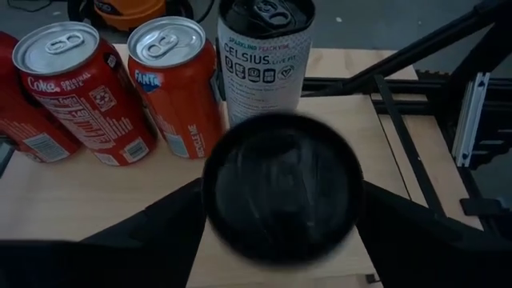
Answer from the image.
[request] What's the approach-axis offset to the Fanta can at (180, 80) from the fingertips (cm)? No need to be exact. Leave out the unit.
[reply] 9
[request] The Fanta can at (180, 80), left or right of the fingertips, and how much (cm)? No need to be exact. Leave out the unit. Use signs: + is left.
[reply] +6
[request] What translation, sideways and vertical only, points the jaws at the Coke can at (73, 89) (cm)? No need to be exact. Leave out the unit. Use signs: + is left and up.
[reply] (+13, +3)
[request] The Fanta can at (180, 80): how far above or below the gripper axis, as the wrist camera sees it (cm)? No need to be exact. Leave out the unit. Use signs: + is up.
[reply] +4
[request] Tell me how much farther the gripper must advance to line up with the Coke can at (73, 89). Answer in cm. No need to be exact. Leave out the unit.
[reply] 8
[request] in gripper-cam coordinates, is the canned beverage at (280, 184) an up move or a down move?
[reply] up
